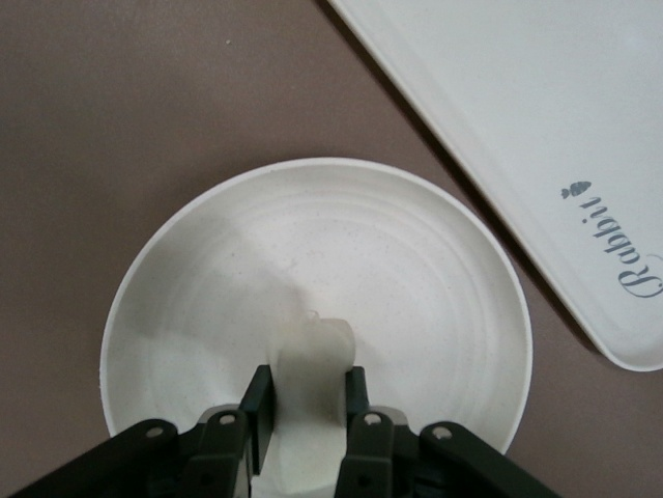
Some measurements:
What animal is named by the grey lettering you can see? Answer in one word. Rabbit
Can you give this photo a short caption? A black gripper holds a pale, smooth object over a round white plate.
How distant is the point seen at (309, 387) from the spot at pixel (240, 310)? 0.064 m
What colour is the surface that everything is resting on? The surface is a dull brown.
